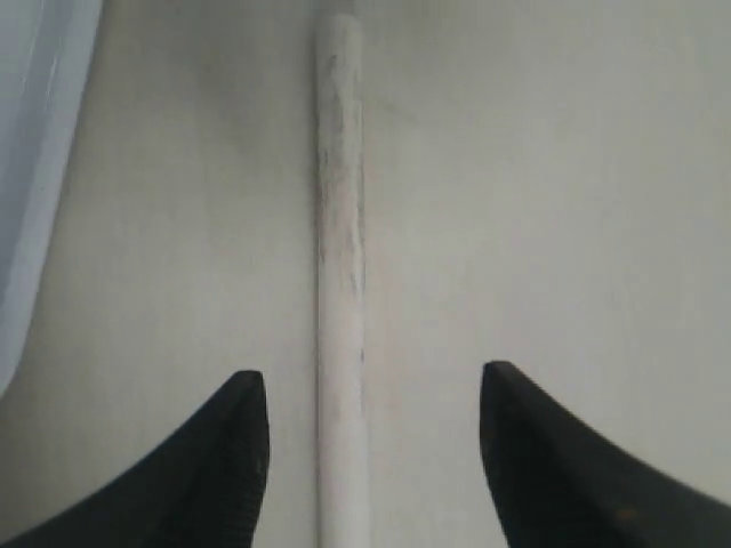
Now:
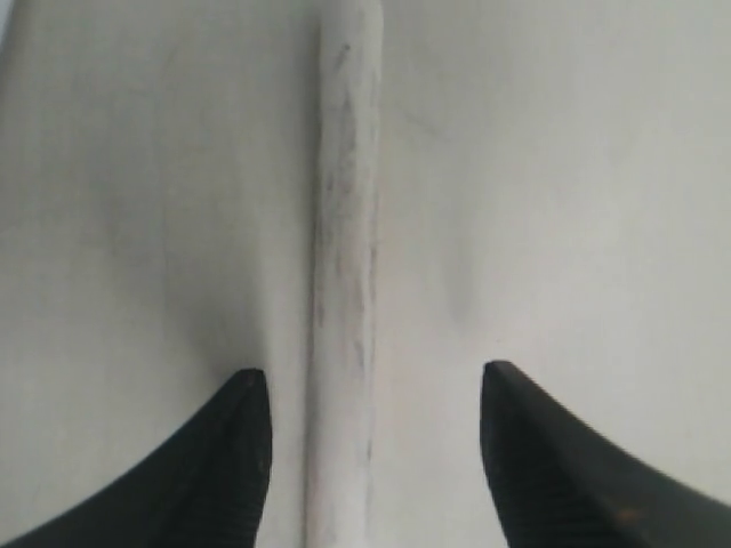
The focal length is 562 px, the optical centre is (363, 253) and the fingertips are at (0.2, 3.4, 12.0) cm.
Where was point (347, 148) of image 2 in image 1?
[337, 131]
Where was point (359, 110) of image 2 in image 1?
[345, 101]
